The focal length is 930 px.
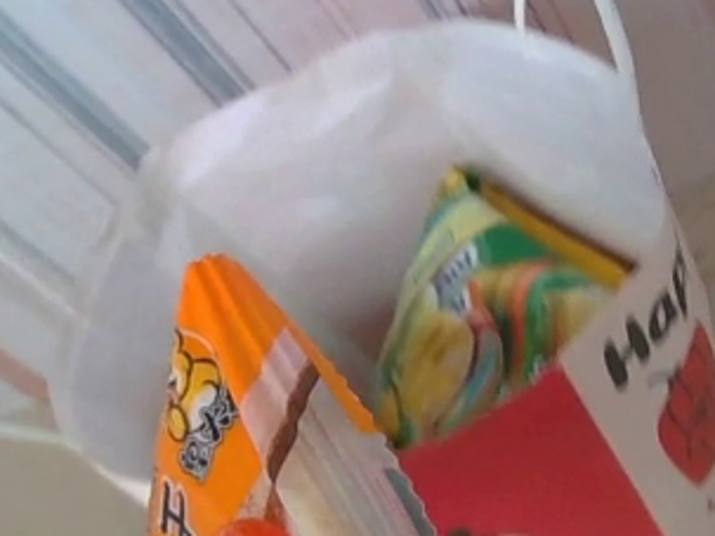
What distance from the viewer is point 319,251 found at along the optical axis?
426 mm

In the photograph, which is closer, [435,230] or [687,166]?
[435,230]

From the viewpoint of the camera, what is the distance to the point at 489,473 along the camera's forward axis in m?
0.233

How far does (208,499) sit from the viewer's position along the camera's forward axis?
4.31 inches

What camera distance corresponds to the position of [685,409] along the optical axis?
25.8 cm

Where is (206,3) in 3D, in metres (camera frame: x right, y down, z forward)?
(-0.077, -0.135, 0.490)

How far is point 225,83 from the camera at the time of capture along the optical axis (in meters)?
0.531

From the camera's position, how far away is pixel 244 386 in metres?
0.102

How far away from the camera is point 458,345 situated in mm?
357

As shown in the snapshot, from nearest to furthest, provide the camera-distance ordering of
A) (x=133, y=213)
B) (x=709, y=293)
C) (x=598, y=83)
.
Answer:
(x=598, y=83), (x=133, y=213), (x=709, y=293)

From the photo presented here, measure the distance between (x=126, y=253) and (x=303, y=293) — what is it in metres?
0.099

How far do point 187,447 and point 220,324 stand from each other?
0.018 meters

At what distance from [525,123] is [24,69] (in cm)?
32.2

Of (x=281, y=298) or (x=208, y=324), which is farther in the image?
(x=281, y=298)

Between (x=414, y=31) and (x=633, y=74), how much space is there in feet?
0.671

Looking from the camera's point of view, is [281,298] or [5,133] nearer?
[281,298]

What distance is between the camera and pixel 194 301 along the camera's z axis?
0.363 ft

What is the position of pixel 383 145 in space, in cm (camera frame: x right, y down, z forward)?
(1.1, -4.9, 37.7)

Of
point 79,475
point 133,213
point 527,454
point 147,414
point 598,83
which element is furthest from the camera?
point 79,475

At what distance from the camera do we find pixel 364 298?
457 mm

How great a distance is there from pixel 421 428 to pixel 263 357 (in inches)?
10.40

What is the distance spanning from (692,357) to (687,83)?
0.291m

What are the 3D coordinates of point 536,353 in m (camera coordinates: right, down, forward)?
(0.064, 0.030, 0.327)
